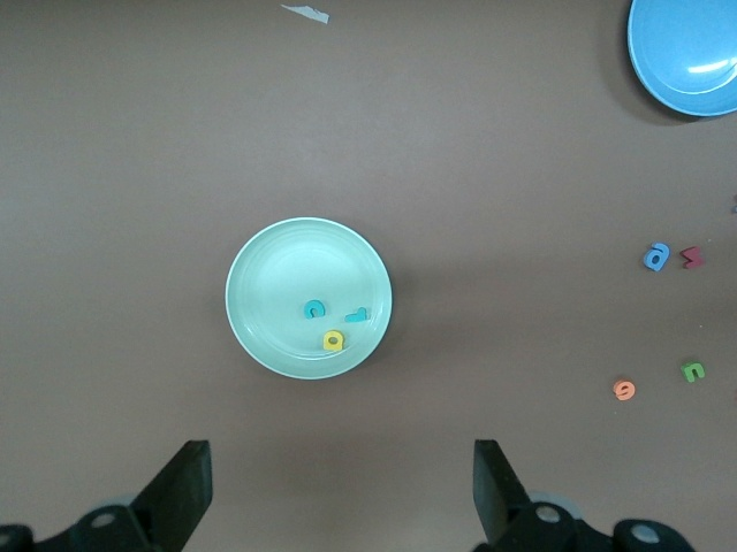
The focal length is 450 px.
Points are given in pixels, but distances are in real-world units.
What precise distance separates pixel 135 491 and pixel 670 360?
0.74 meters

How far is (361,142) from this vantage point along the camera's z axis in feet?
1.72

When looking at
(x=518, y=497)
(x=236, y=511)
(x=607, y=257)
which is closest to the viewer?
(x=518, y=497)

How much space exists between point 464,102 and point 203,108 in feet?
1.00

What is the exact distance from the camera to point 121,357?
565mm

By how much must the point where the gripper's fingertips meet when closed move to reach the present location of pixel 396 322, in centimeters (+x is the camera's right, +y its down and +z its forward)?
(4.1, -1.0, 40.1)

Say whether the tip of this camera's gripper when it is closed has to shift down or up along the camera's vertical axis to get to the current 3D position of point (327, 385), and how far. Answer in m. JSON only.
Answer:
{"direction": "down", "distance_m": 0.074}

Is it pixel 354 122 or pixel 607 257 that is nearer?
pixel 354 122

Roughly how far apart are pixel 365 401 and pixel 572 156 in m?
0.40

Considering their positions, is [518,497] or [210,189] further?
[210,189]

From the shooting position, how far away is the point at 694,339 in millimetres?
581

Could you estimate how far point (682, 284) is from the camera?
22.32 inches

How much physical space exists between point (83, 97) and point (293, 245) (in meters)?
0.29

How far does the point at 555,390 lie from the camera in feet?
1.93

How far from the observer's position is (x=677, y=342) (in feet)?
1.91

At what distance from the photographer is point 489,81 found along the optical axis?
0.52 metres

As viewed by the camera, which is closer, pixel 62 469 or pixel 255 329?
pixel 255 329

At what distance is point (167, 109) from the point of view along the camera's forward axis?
513 mm

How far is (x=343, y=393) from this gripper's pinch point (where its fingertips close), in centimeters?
42.7

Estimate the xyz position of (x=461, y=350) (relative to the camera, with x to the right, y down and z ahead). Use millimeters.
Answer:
(115, 89, 575)

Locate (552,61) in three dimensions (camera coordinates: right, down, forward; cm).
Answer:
(20.9, -25.6, 51.4)

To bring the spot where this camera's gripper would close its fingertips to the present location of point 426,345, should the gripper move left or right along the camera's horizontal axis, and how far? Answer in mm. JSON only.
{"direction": "right", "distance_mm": 80}

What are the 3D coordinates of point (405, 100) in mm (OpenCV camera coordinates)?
(39, -210, 518)

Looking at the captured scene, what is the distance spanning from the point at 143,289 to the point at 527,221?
482mm

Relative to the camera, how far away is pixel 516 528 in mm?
100

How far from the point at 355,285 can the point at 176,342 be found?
9.37 inches

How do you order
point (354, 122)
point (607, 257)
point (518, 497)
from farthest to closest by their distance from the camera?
1. point (607, 257)
2. point (354, 122)
3. point (518, 497)
